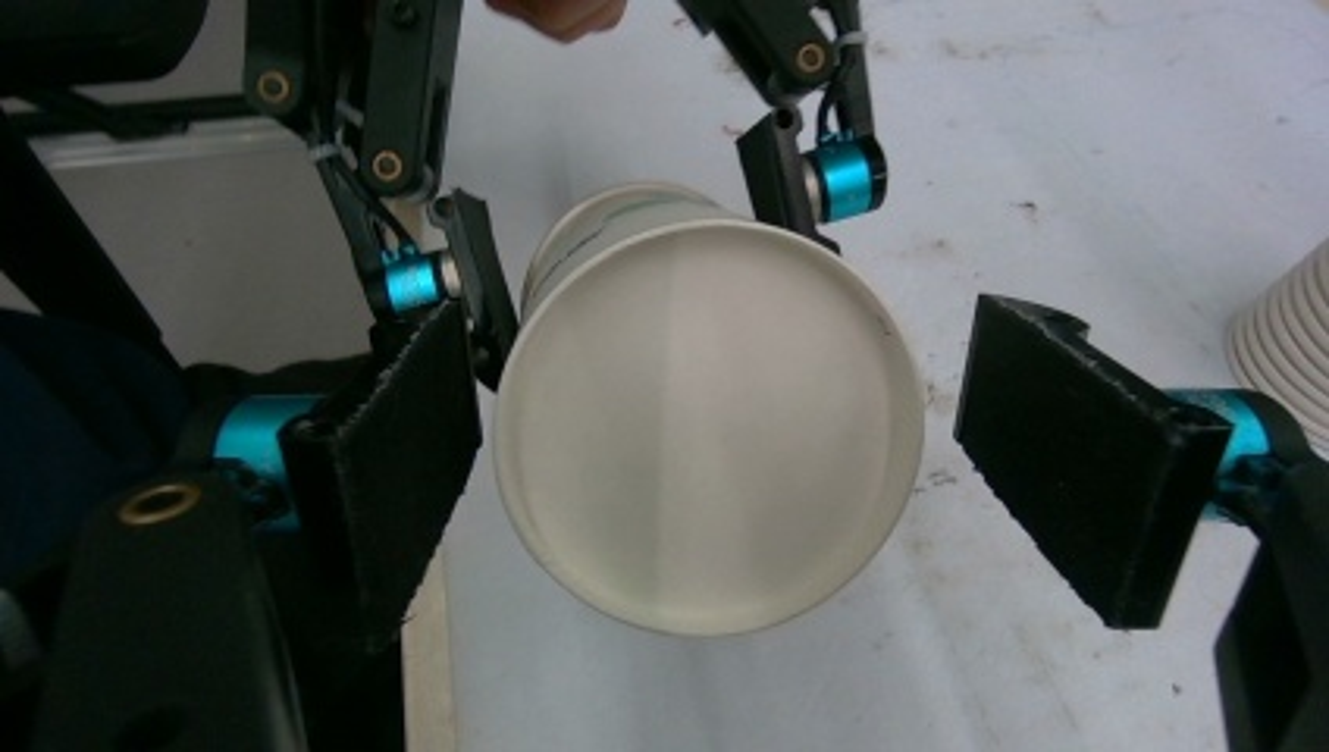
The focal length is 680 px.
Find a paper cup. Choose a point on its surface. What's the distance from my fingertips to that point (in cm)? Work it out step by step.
Where the fingertips would meet: at (717, 414), depth ~ 11.2 cm
Paper cup: at (706, 415), depth ~ 9.3 cm
Forward = object depth - fingertip depth = 9.3 - 11.2 = -1.9 cm
Right of the fingertips ~ -0.3 cm
Down from the fingertips ~ -0.1 cm
Distance = sqrt(forward**2 + right**2 + down**2) = sqrt((-1.9)**2 + (-0.3)**2 + (-0.1)**2) = 1.9 cm
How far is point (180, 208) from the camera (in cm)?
120.1
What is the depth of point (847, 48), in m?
0.128
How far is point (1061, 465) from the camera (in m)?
0.079
